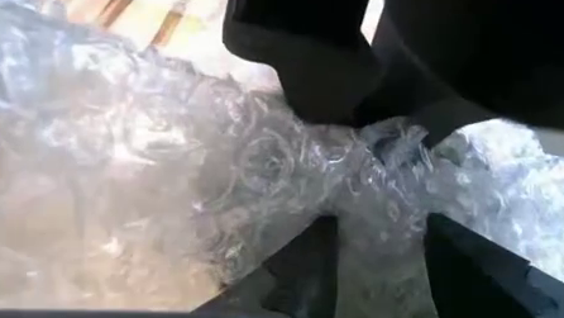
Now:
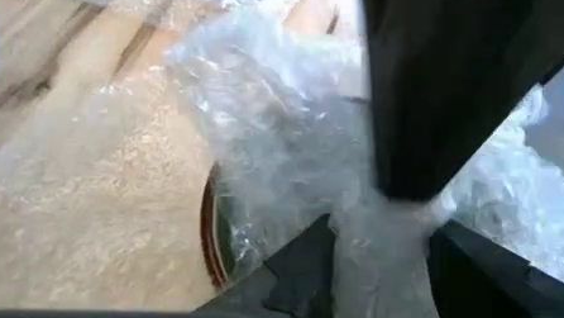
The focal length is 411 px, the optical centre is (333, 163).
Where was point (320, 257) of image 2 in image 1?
on the gripper
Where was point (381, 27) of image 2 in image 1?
moved
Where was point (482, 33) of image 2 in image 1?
moved
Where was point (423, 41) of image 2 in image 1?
moved
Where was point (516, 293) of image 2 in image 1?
on the gripper
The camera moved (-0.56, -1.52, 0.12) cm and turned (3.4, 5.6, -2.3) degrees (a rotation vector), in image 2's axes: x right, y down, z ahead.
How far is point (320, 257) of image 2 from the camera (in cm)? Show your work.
Same point in image 1: it moves with the camera, so can't triangulate
Depth by eye ≈ 8.1 cm
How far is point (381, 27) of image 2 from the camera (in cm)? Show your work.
Same point in image 1: it moved, so can't triangulate
Depth by eye ≈ 8.0 cm
